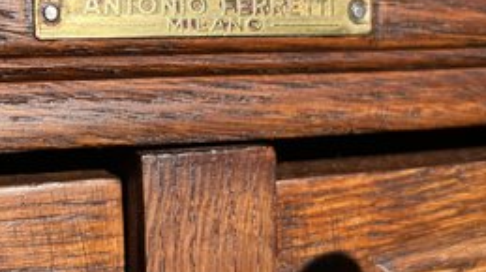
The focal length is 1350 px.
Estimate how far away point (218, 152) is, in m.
0.265
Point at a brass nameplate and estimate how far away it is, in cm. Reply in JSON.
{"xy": [199, 12], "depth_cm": 26.2}
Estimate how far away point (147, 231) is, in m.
0.259
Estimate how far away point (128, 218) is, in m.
0.265
